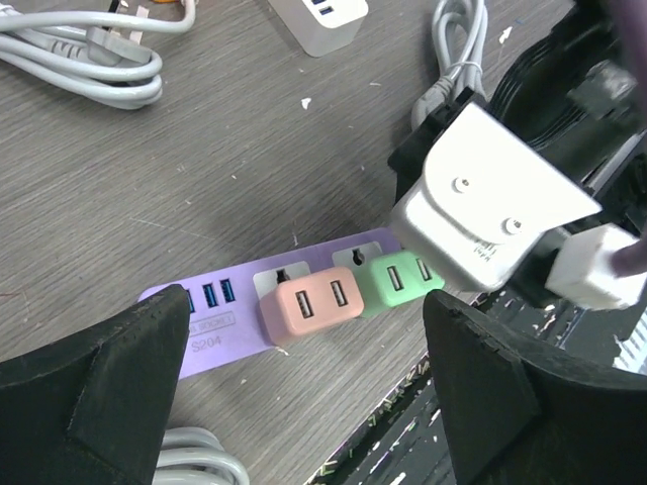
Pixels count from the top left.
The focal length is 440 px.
Question: If I crop a thin strip at a time from the left side, which of the purple power strip or the green plug stays in the picture longer?
Answer: the green plug

Question: If you average the pixel positions of the green plug and the purple power strip, is the result to the right or left of the green plug?
Answer: left

Question: If you crop this photo a little at a time from the bottom edge, which of the purple power strip or the white adapter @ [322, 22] gets cut off first?
Answer: the purple power strip

